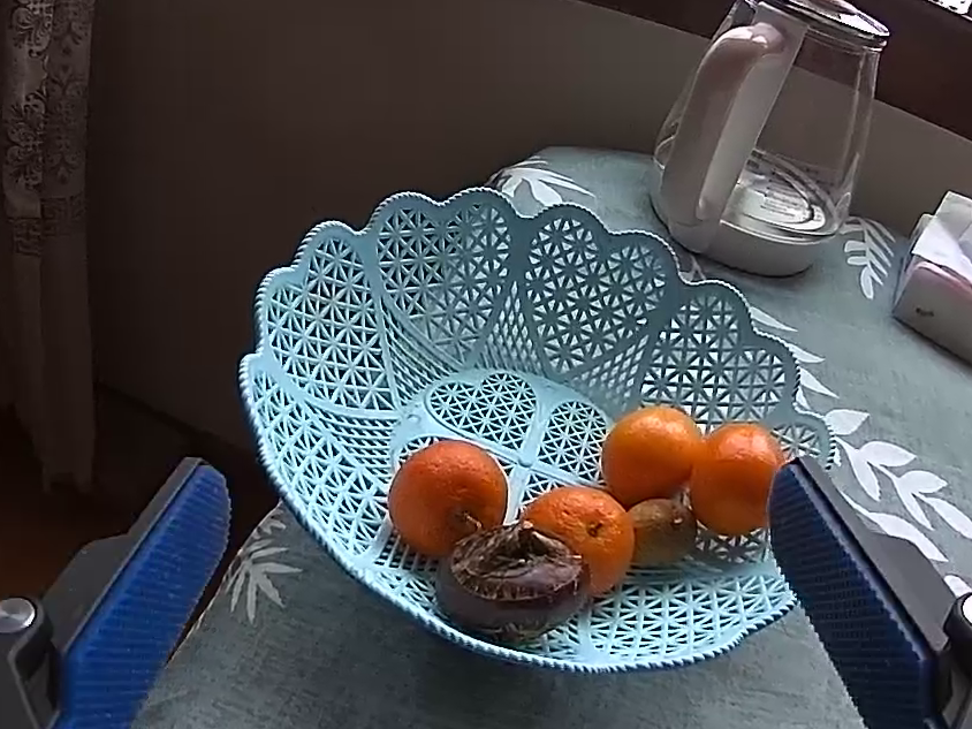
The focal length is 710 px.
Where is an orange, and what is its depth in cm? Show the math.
Position in the image: (445, 496)
Endpoints: (392, 525), (498, 464)
Size in the image = √((498 − 392)² + (525 − 464)²) = 122 px
True size ≈ 4.0 cm
Distance from the camera = focal length × true size / size in the image = 710 × 4.0 / 122 = 23.3 cm
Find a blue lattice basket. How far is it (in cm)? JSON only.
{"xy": [471, 320], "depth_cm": 31.7}
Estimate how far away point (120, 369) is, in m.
1.039
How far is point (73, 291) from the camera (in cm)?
82.7
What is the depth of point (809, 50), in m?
0.417
